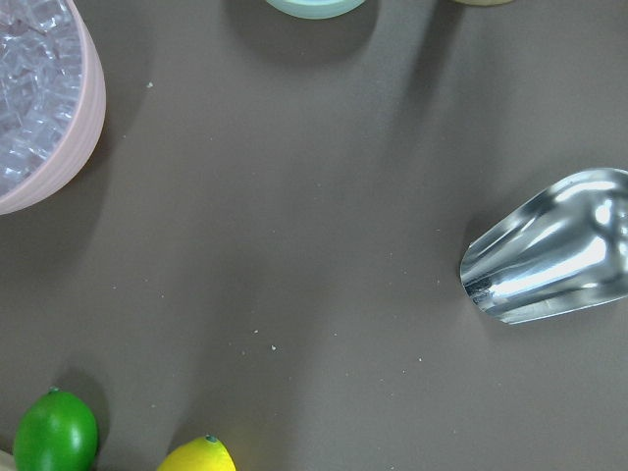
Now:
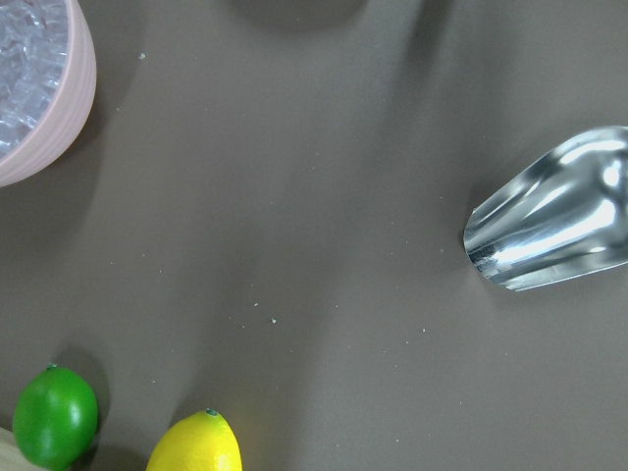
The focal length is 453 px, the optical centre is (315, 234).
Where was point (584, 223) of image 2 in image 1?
[576, 259]
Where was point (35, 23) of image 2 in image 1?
[47, 52]
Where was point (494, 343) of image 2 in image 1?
[488, 374]
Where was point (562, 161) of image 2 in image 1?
[557, 199]
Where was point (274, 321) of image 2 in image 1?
[273, 348]
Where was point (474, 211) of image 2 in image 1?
[472, 244]
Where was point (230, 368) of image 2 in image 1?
[229, 394]
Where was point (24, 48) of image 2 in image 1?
[35, 77]
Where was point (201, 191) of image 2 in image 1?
[205, 219]
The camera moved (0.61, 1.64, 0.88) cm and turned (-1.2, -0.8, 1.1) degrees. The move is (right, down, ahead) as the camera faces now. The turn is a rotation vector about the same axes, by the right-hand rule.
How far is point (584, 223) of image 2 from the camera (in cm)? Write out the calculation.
Match in image 1: (576, 259)
Lens distortion: small
Corrected for the turn = (576, 259) rotated by (1.2, 0.8, -1.1) degrees = (585, 245)
Disparity in y = 245 - 223 = 22 px
Pixels from centre = 245 - 234 = 11 px
Depth = (focal length * move down - pixels from centre * move ahead) / disparity = (453 * 1.64 - 11 * 0.88) / 22 = (742.92 - 9.68) / 22 = 733.24 / 22 = 33.3 cm
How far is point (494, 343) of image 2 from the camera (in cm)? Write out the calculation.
Match in image 1: (488, 374)
Lens distortion: small
Corrected for the turn = (488, 374) rotated by (1.2, 0.8, -1.1) degrees = (497, 361)
Disparity in y = 361 - 343 = 18 px
Pixels from centre = 361 - 234 = 127 px
Depth = (focal length * move down - pixels from centre * move ahead) / disparity = (453 * 1.64 - 127 * 0.88) / 18 = (742.92 - 111.76) / 18 = 631.16 / 18 = 35.1 cm
